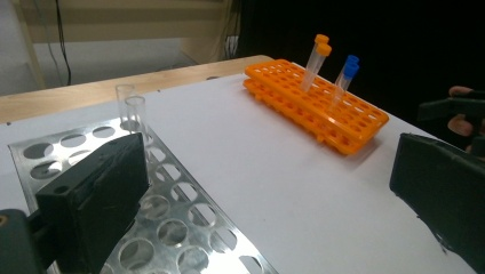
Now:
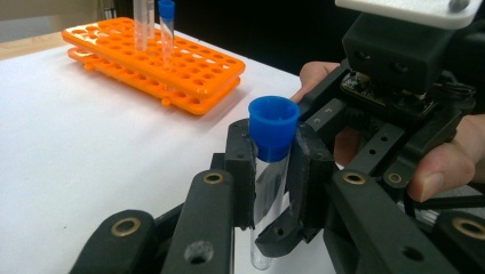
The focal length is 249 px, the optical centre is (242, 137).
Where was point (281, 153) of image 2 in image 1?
out of view
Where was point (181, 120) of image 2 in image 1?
[330, 155]
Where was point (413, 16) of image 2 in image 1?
out of view
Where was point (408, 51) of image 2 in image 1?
out of view
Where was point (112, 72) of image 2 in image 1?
[277, 104]
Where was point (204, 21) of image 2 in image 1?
hidden
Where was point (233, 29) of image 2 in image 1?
hidden
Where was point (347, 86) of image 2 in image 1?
out of view
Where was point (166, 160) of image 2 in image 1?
[324, 187]
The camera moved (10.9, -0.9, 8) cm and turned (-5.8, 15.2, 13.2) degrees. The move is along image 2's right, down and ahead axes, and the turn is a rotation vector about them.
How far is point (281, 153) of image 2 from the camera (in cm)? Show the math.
Same point in image 1: out of view, so can't triangulate
Depth by eye ~ 9.5 cm
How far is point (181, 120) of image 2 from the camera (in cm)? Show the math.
Same point in image 1: (330, 155)
Lens distortion: small
Without the rotation = (330, 155) rotated by (5.8, -15.2, -13.2) degrees = (260, 117)
Shift in x = 260 - 181 = 79 px
Pixels from centre = 260 - 242 = 18 px
Depth = (focal length * move right - pixels from centre * move ahead) / shift = (249 * 10.9 - 18 * 8) / 79 = (2714.1 - 144) / 79 = 2570.1 / 79 = 32.5 cm
